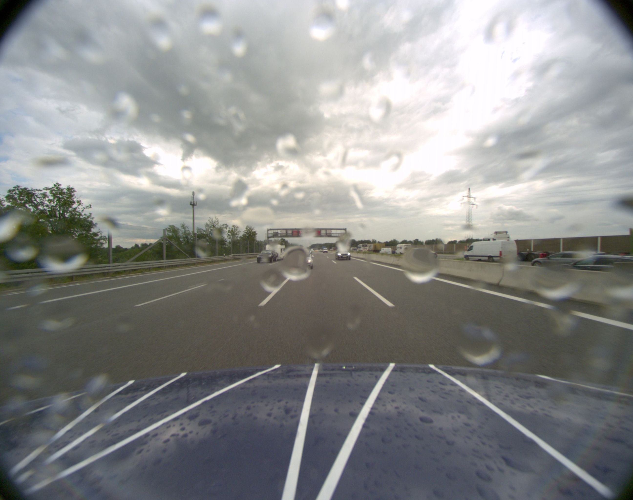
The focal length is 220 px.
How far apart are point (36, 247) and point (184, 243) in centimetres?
3624

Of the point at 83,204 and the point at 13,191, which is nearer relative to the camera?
the point at 13,191

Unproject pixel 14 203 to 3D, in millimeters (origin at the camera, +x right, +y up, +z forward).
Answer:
(-37019, 5923, 27166)

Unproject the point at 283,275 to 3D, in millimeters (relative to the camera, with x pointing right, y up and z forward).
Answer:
(-2200, -1475, 14255)

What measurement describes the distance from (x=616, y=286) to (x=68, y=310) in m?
14.7

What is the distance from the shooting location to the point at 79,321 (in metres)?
5.75

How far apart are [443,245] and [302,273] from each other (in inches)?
2815

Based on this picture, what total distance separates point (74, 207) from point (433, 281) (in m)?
41.1

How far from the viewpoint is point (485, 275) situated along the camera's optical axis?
905 cm

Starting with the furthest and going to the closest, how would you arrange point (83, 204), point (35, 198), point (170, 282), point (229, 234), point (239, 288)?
point (229, 234)
point (83, 204)
point (35, 198)
point (170, 282)
point (239, 288)

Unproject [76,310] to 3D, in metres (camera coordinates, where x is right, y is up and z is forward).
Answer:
(-7.42, -1.78, 6.84)

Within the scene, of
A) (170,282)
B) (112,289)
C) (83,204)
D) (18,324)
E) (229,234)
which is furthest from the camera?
(229,234)

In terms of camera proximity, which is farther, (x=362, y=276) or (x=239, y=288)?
(x=362, y=276)

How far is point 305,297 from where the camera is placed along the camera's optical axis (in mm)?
7628

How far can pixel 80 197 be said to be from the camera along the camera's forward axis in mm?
29906

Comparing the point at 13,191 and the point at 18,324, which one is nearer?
the point at 18,324

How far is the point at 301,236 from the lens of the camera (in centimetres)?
7119

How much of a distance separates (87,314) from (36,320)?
3.36ft

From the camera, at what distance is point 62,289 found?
1123cm

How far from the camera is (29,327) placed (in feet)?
17.6

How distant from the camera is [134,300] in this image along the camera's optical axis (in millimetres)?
8096

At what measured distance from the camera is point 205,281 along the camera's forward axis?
40.7 feet

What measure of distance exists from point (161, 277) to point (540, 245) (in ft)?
164
